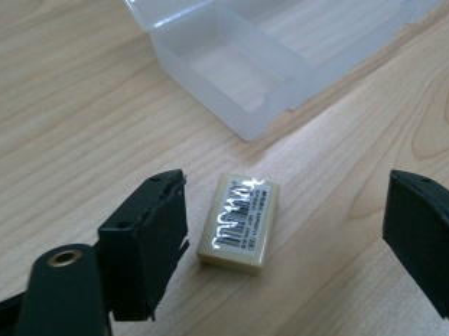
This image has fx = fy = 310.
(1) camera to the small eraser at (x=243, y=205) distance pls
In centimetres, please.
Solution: 11.2
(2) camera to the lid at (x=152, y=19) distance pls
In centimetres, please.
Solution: 15.1
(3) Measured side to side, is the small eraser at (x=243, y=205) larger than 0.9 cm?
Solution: Yes.
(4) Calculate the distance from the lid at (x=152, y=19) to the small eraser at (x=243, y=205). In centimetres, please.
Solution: 10.5
